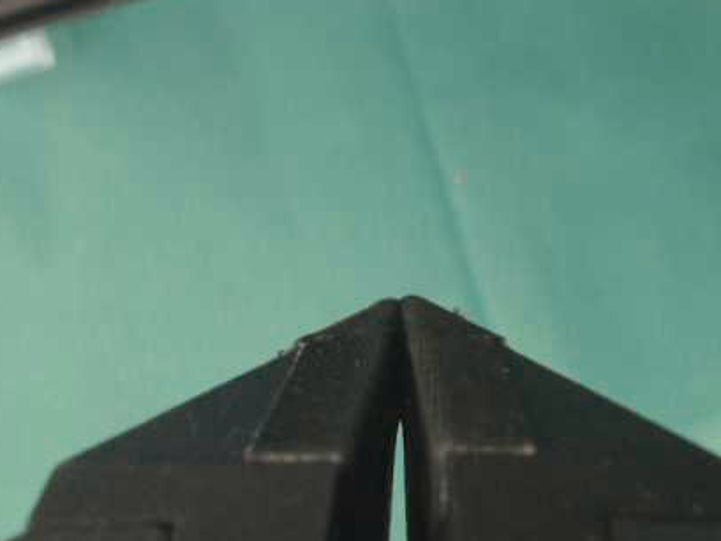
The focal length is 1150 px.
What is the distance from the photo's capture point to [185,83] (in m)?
0.30

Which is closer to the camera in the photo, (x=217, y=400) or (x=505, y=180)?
(x=217, y=400)

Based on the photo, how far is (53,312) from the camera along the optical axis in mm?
302

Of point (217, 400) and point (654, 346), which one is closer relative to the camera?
point (217, 400)

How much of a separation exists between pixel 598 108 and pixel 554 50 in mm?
19

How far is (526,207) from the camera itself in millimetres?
302

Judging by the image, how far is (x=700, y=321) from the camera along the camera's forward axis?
0.31 meters

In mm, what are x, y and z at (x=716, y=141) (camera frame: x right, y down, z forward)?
(95, -34, 302)

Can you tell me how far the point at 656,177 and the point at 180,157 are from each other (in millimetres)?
126

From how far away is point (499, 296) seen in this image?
0.30 m

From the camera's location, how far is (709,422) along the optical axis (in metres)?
0.31

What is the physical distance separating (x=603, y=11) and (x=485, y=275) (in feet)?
0.25

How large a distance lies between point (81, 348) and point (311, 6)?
107 millimetres

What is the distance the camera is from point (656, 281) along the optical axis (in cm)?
30.5

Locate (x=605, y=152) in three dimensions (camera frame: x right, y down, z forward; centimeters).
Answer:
(6.5, -3.1, 30.2)

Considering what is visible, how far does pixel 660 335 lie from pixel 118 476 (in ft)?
0.79

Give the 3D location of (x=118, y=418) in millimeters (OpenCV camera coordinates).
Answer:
(-64, 39, 306)

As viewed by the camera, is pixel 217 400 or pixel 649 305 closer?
pixel 217 400

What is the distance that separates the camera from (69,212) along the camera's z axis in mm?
300

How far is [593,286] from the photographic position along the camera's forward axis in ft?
1.00

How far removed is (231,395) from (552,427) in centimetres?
2.8
